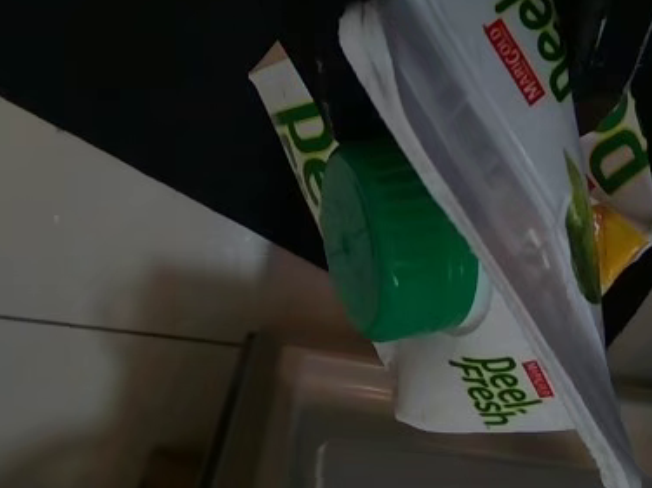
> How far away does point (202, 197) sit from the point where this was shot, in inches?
25.1 inches.
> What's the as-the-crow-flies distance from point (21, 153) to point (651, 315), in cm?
60.8 centimeters.
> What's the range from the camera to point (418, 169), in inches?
2.8 inches.
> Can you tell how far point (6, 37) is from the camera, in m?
0.596 meters.
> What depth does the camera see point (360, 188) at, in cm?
8.1 centimeters.
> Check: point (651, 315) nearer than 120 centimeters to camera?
Yes.
